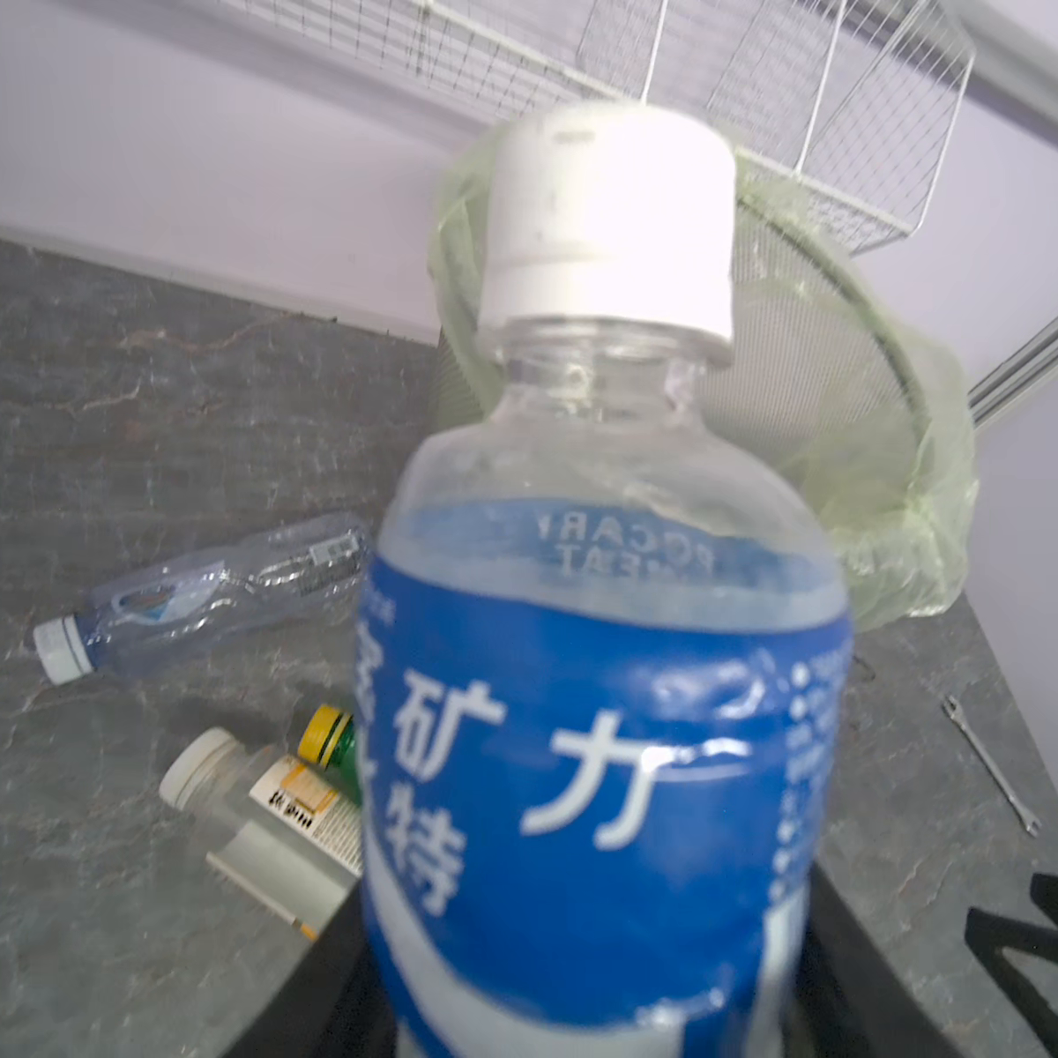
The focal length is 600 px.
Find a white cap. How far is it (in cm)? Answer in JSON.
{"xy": [615, 178], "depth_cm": 6.4}
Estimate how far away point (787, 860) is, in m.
0.061
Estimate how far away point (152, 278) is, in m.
0.511
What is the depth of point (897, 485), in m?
0.289
